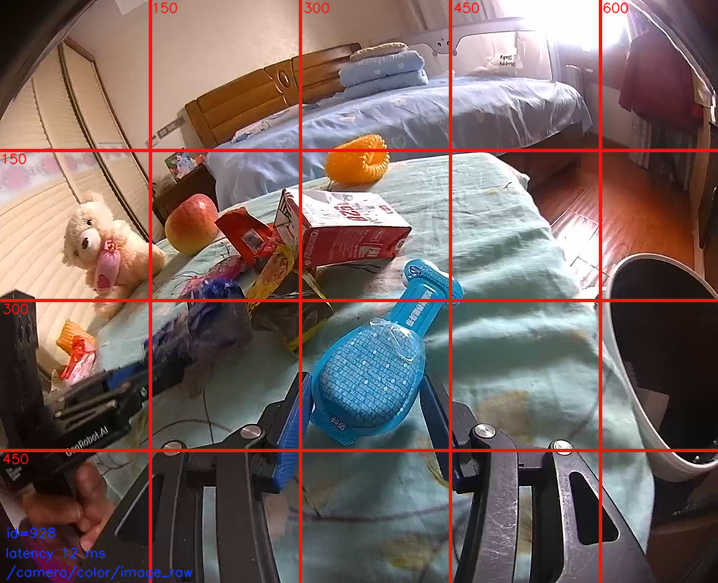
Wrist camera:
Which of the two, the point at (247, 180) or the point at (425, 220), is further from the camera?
the point at (247, 180)
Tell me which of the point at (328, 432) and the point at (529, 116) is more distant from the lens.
the point at (529, 116)
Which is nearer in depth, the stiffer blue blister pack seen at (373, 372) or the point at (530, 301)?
the stiffer blue blister pack seen at (373, 372)
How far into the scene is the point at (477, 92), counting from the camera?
0.609 m
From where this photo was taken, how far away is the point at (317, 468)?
0.119 m
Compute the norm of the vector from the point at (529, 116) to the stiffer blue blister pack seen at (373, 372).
1.105 m
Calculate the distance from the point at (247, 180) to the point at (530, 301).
0.530 m
